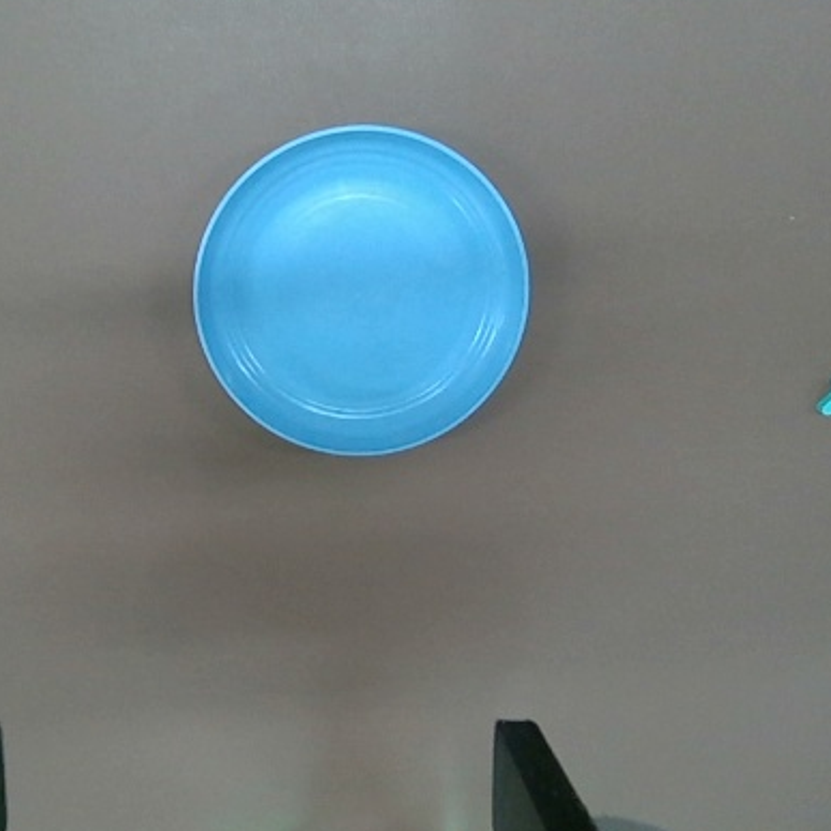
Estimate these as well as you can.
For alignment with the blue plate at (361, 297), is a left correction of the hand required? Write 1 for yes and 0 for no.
0
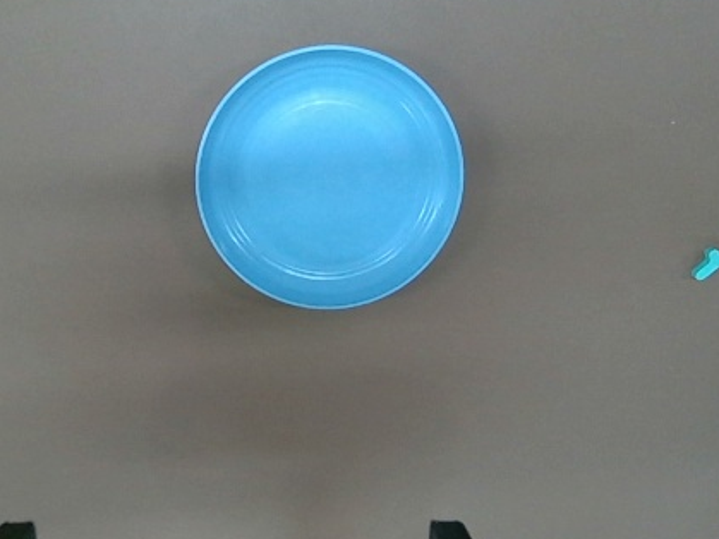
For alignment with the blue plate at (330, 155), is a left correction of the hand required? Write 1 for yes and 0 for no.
0
